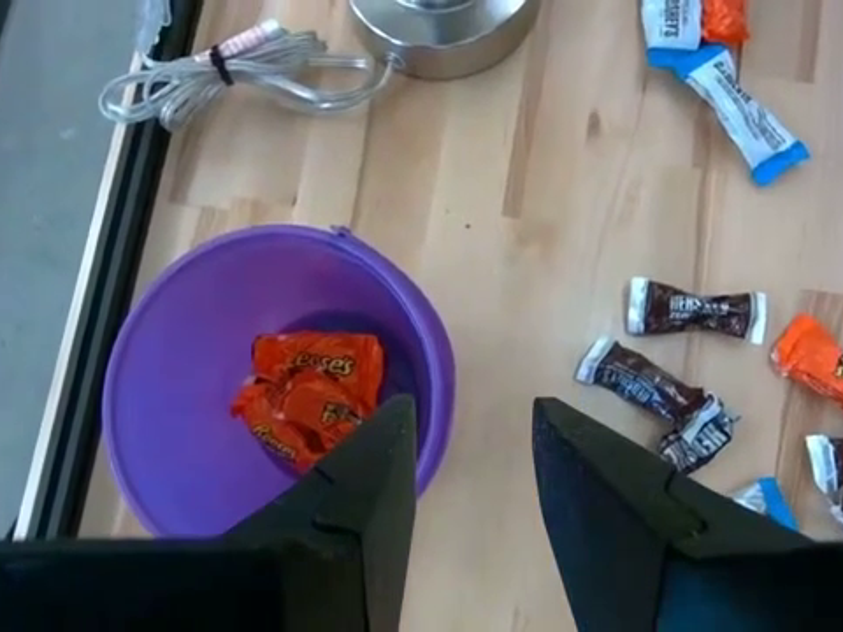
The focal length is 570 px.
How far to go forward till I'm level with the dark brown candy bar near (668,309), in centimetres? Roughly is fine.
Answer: ~21cm
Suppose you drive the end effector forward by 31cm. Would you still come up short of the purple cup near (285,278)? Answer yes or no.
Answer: No
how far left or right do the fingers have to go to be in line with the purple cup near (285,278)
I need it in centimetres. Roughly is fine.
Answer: 8cm to the left
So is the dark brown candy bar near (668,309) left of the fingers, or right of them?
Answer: Right
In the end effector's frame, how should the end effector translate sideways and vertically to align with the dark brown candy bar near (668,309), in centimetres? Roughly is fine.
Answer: 13cm to the right, then 5cm down
